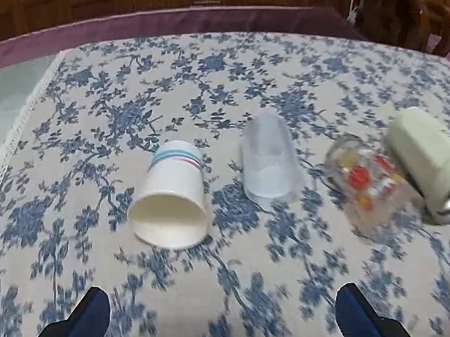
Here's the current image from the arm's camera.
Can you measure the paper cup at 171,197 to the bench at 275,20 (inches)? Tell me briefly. Just about 38.7 inches.
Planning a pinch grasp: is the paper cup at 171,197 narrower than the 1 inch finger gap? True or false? False
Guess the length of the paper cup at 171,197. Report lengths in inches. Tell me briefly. 3.8 inches, roughly.
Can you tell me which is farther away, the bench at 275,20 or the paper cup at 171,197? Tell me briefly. Probably the bench.
